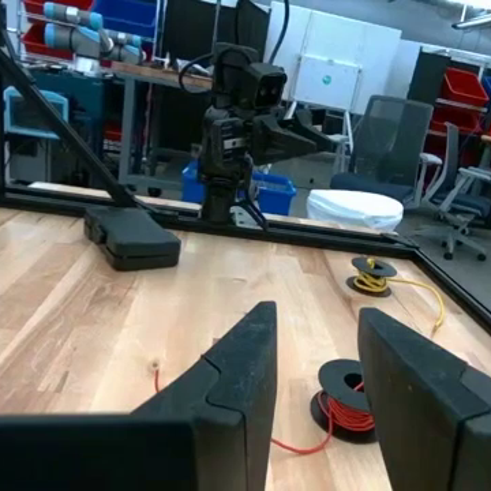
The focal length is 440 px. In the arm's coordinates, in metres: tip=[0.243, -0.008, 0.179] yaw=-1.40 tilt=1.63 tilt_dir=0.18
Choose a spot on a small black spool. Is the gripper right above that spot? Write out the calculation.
Small black spool: pixel (341, 370)
Spot straight below the gripper: below the image
Gap right in the image ≈ 0.069 m
Gap up in the image ≈ 0.233 m
Image right, in the arm's axes = (cos(yaw), sin(yaw)) = (cos(-1.40), sin(-1.40)) = (0.170, -0.985)
Image up, in the arm's axes = (-sin(yaw), cos(yaw)) = (0.985, 0.170)
Move = gap right * image right + gap up * image up = 0.069 * (0.170, -0.985) + 0.233 * (0.985, 0.170) = (0.241, -0.028) m
New position = tip + move = (0.243, -0.008) + (0.241, -0.028) = (0.484, -0.036) m
Distance to move = sqrt(0.241^2 + (-0.028)^2) = 0.243 m
Lined up (within 0.02 m)? 0.243 >= 0.02, so no
